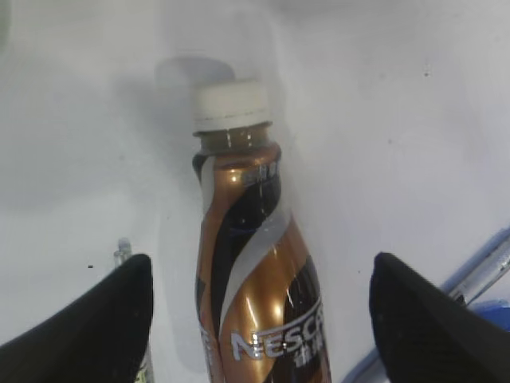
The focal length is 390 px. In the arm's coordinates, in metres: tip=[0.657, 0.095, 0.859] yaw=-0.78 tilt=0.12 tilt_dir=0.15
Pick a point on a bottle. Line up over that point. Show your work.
Bottle: at (259, 305)
Going straight down, the gripper lands at: (255, 238)
Error right in the picture ≈ 0.001 m
Error up in the picture ≈ -0.025 m
Picture right, in the arm's axes = (cos(yaw), sin(yaw)) = (cos(-0.78), sin(-0.78)) = (0.711, -0.703)
Picture up, in the arm's axes = (-sin(yaw), cos(yaw)) = (0.703, 0.711)
Move = error right × picture right + error up × picture up = 0.001 × (0.711, -0.703) + (-0.025) × (0.703, 0.711) = (-0.017, -0.018) m
New position = tip + move = (0.657, 0.095) + (-0.017, -0.018) = (0.640, 0.077) m
Distance to move = √((-0.017)² + (-0.018)²) = 0.025 m
Lined up before moving (within 0.02 m)? 0.025 ≥ 0.02, so no
